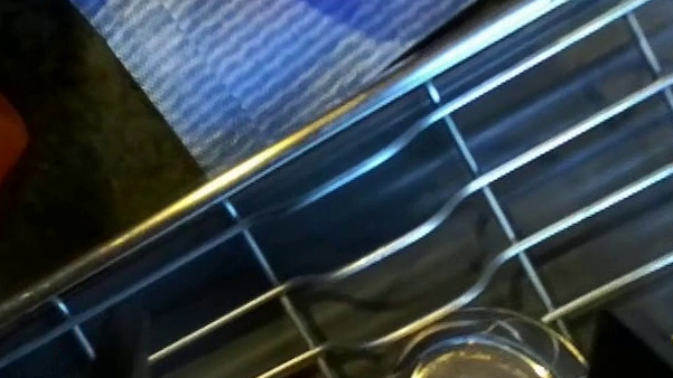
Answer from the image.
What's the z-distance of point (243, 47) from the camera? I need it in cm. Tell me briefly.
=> Measured from the camera, point (243, 47) is 36.8 cm away.
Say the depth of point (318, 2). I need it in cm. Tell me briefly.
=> In this image, the depth of point (318, 2) is roughly 36.8 cm.
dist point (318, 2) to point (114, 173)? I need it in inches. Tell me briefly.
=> The distance of point (318, 2) from point (114, 173) is about 4.8 in.
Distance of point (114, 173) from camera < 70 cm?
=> Yes.
